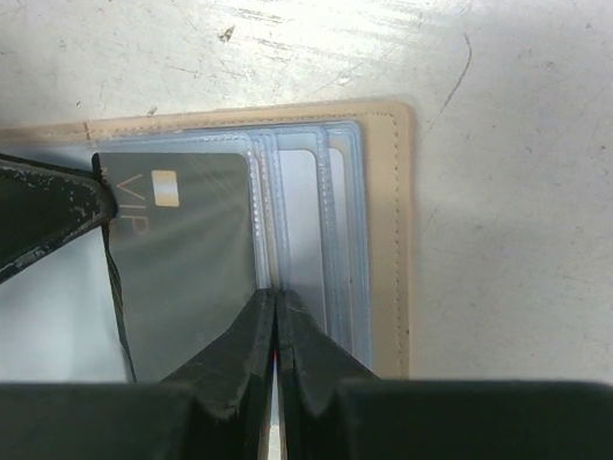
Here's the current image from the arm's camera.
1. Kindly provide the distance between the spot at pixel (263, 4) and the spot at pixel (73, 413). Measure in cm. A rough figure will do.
13 cm
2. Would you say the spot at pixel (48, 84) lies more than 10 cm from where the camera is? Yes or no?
Yes
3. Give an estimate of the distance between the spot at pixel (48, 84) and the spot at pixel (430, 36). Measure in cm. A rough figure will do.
12 cm
